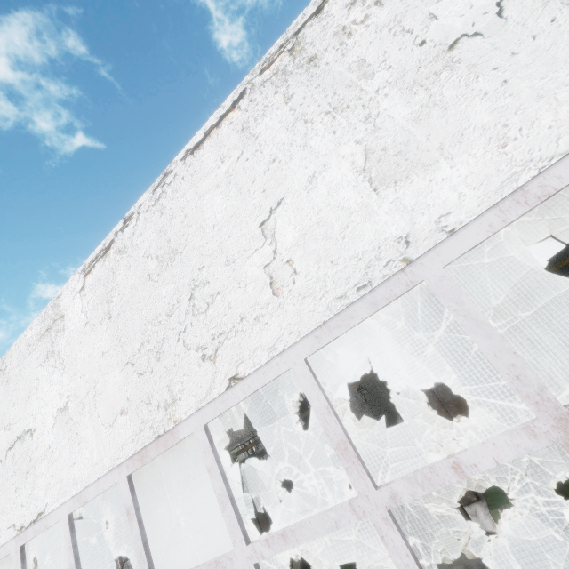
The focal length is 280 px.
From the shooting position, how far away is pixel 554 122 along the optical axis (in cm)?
183

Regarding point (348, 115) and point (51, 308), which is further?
point (51, 308)

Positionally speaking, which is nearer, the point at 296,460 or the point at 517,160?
the point at 517,160

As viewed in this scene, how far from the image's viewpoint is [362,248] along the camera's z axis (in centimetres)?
230

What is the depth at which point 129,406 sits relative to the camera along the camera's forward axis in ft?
10.9

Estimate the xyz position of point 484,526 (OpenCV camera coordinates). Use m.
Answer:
(4.68, 5.68, 6.67)

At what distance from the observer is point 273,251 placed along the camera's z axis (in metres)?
2.70

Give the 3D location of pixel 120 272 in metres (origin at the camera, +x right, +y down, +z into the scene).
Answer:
(-2.19, -0.16, 3.80)

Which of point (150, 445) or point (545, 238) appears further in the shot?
point (545, 238)

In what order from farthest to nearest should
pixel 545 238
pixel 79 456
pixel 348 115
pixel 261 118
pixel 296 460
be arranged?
pixel 545 238 → pixel 296 460 → pixel 79 456 → pixel 261 118 → pixel 348 115

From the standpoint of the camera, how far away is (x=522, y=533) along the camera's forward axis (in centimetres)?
526

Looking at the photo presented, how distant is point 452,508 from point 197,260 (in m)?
8.61

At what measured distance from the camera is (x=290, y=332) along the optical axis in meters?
2.49

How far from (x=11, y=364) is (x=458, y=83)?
7222mm

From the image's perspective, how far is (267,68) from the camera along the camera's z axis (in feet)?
10.1

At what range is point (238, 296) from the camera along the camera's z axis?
281cm

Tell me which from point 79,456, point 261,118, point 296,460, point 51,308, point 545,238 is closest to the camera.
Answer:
point 261,118

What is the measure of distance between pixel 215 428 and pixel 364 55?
21550 millimetres

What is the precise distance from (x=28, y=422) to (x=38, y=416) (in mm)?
299

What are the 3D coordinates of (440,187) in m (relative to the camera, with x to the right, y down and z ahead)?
(1.15, -0.72, 2.09)

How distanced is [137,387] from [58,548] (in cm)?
5134

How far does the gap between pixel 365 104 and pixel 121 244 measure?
11.2ft

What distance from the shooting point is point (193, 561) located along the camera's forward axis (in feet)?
45.2
